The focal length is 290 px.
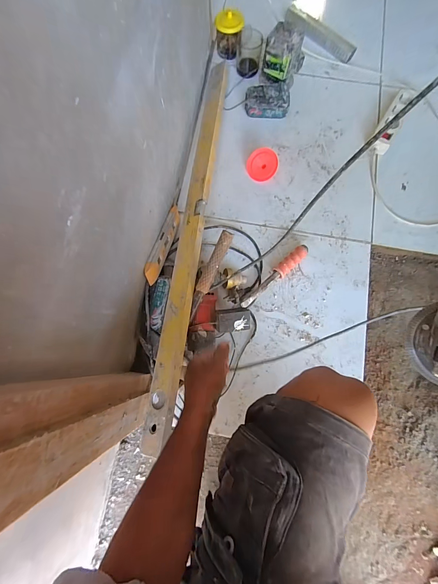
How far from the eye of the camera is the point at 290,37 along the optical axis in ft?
2.350

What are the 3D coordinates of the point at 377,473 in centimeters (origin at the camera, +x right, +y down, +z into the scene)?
(34.7, 39.9, 62.7)

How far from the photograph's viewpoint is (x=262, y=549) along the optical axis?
305 mm

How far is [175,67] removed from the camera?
1.843 ft

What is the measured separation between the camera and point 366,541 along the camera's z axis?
599mm

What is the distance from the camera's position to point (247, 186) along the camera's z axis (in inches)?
29.72

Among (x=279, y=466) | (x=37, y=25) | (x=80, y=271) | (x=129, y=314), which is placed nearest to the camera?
(x=37, y=25)

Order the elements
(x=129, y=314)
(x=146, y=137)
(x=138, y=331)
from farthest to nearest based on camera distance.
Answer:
(x=138, y=331) > (x=129, y=314) > (x=146, y=137)

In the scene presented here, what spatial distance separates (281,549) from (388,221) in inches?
28.51

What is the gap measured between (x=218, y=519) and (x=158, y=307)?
36.9cm

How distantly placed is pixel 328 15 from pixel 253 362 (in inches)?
46.01

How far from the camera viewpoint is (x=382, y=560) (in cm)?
59.3

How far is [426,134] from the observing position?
77.7 cm

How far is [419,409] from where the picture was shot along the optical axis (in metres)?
0.661

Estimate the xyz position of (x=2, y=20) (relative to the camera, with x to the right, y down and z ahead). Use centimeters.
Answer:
(-14.7, -18.5, 19.4)

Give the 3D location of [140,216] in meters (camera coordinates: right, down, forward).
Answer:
(-0.141, -0.136, 0.511)

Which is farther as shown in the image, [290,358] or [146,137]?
[290,358]

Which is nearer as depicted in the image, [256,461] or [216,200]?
[256,461]

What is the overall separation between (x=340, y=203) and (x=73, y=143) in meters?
0.656

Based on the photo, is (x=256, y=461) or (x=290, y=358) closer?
(x=256, y=461)

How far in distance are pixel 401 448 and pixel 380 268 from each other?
0.425 meters

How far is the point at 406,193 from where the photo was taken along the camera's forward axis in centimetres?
75.7

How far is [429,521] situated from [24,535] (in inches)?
29.73
